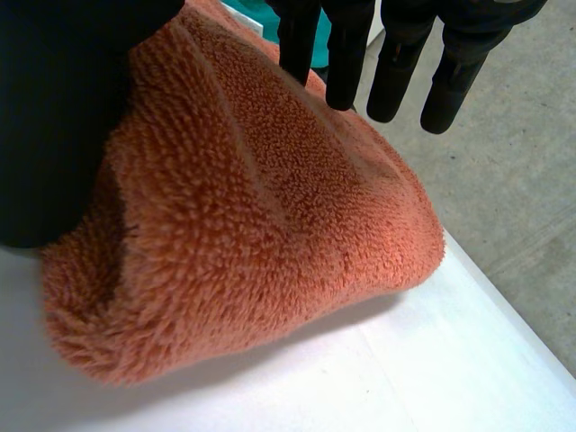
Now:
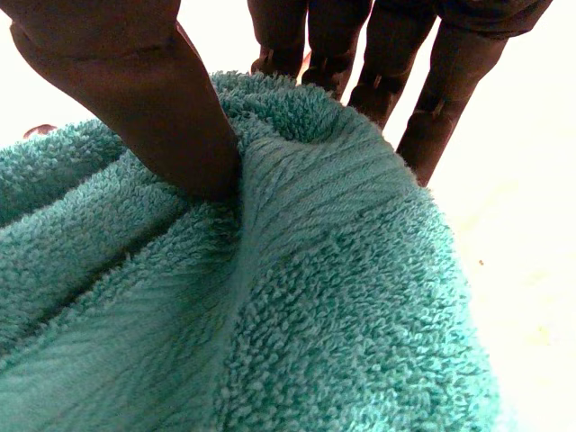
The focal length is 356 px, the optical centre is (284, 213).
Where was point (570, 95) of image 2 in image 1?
out of view
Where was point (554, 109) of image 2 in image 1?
out of view
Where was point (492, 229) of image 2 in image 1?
out of view
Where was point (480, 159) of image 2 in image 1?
out of view
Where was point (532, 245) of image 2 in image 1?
out of view
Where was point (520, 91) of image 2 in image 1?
out of view
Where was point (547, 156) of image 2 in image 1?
out of view
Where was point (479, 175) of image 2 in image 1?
out of view
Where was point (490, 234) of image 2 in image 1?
out of view
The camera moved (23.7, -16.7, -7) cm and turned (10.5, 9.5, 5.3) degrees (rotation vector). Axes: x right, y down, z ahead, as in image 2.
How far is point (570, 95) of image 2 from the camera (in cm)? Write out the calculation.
Match in image 1: out of view, so can't triangulate
Depth ≈ 59.5 cm
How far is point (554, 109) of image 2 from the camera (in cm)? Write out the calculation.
Match in image 1: out of view, so can't triangulate
Depth ≈ 60.2 cm
